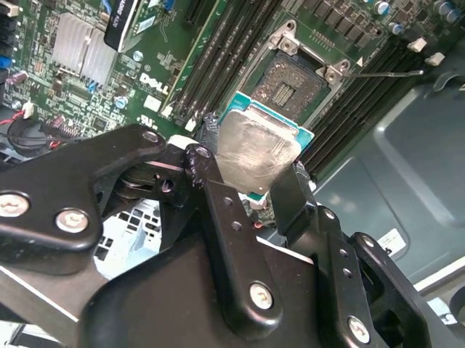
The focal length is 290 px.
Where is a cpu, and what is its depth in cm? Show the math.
Position in the image: (254, 148)
Edge pixels: (218, 128), (285, 167)
Size in the image = sqrt((285 - 218)^2 + (167 - 128)^2) = 78 px
True size: about 4.0 cm
Distance from the camera = focal length * true size / size in the image = 290 * 4.0 / 78 = 14.9 cm
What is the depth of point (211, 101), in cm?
25.4
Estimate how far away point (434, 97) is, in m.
0.227
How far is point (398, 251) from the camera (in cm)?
19.3
